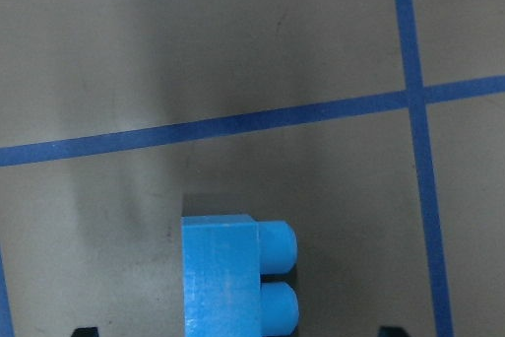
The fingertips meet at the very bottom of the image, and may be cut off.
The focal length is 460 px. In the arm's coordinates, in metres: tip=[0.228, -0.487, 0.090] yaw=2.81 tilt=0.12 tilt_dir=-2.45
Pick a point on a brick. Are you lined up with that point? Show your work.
Brick: at (233, 310)
Spot straight below the gripper: (226, 290)
Gap right in the image ≈ 0.003 m
Gap up in the image ≈ -0.009 m
Image right, in the arm's axes = (cos(yaw), sin(yaw)) = (cos(2.81), sin(2.81)) = (-0.946, 0.326)
Image up, in the arm's axes = (-sin(yaw), cos(yaw)) = (-0.326, -0.946)
Move = gap right × image right + gap up × image up = 0.003 × (-0.946, 0.326) + (-0.009) × (-0.326, -0.946) = (0.000, 0.009) m
Target = tip + move = (0.228, -0.487) + (0.000, 0.009) = (0.228, -0.478) m
Length of the move = √(0.000² + 0.009²) = 0.009 m
Lined up (within 0.02 m)? 0.009 < 0.02, so yes
